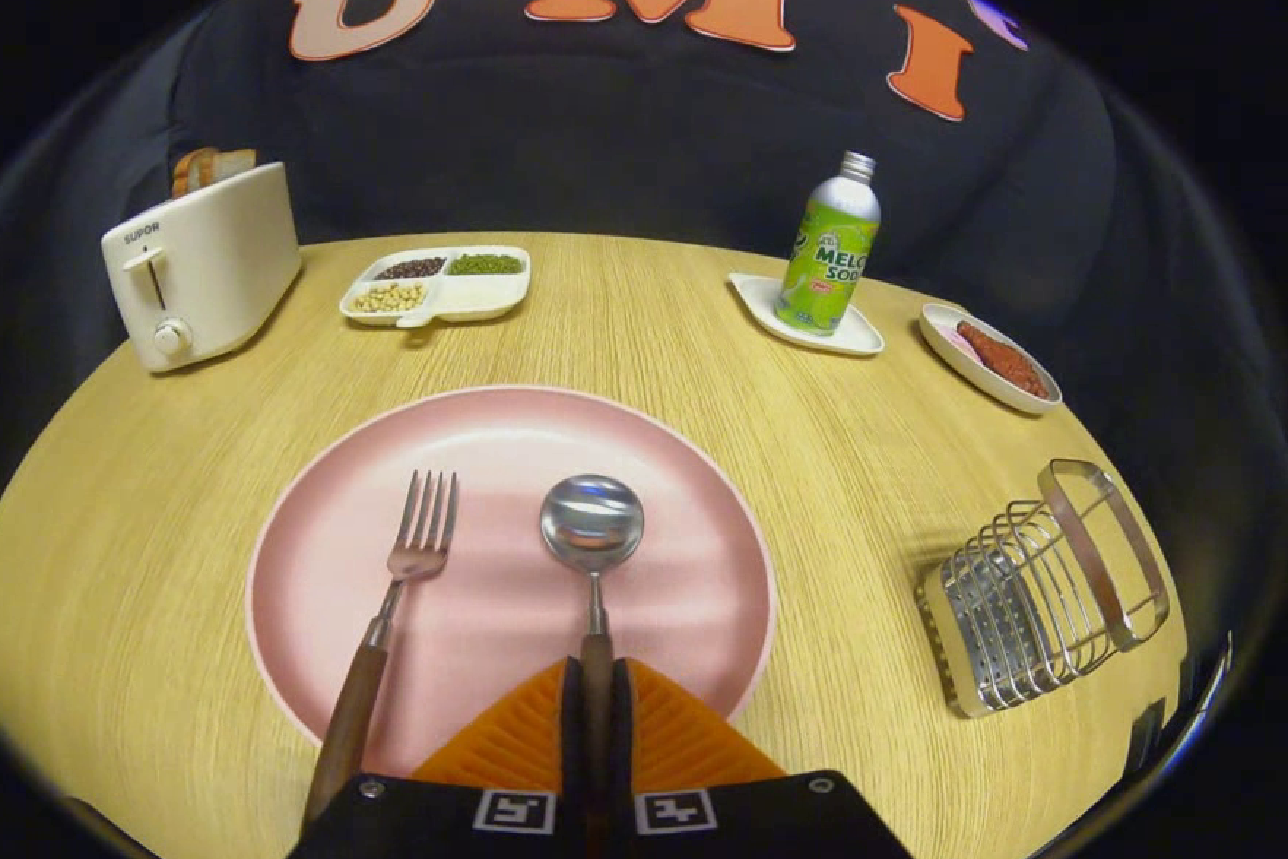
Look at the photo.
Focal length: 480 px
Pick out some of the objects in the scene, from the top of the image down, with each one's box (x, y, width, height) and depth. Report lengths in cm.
1. green soda bottle: [775, 152, 106, 184], 27.5 cm
2. white divided plate: [339, 245, 193, 84], 32.9 cm
3. white divided plate: [729, 273, 156, 83], 37.7 cm
4. white divided plate: [920, 304, 142, 112], 41.9 cm
5. pink plate: [247, 387, 528, 387], 17.8 cm
6. fork with wooden handle: [302, 472, 157, 359], 18.2 cm

